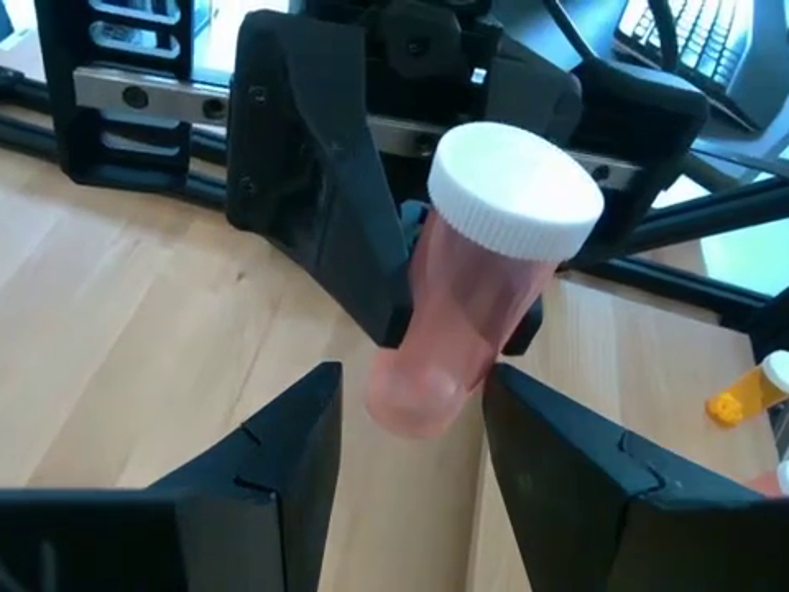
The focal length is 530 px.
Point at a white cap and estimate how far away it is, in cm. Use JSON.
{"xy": [516, 198], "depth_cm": 8.1}
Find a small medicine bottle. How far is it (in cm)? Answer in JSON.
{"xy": [779, 379], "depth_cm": 31.4}
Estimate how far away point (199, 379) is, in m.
0.356
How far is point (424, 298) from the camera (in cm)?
9.7
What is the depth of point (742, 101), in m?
0.529
